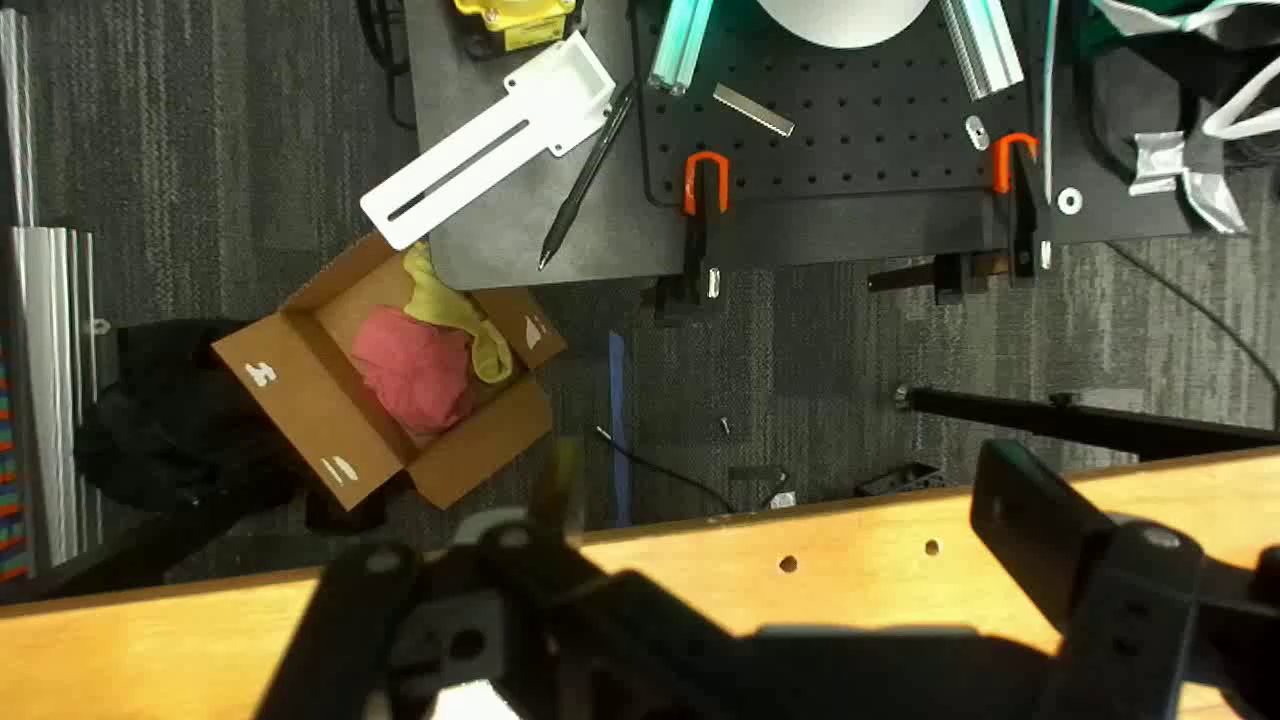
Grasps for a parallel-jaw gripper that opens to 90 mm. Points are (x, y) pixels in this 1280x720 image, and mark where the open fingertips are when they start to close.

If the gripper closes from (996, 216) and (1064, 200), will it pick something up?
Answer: Yes

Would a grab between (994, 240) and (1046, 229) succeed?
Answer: Yes

